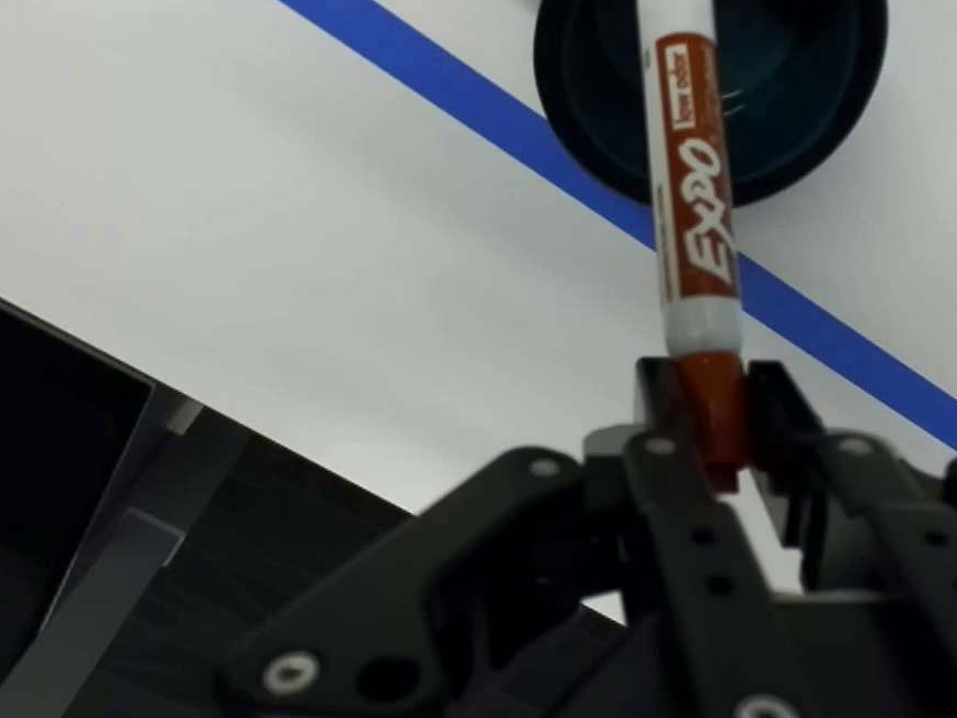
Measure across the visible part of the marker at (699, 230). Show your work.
True size ≈ 1.6 cm
Opposite edges: (655, 235), (730, 228)
Size in the image = √((730 - 655)² + (235 - 228)²) = 75 px
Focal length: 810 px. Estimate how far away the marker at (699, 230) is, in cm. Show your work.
Distance from the camera = focal length · true size / size in the image = 810 · 1.6 / 75 = 17.3 cm
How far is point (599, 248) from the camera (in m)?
0.380
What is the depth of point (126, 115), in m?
0.370
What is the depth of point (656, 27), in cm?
18.8
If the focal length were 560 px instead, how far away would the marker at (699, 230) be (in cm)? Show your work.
Distance from the camera = focal length · true size / size in the image = 560 · 1.6 / 75 = 11.9 cm
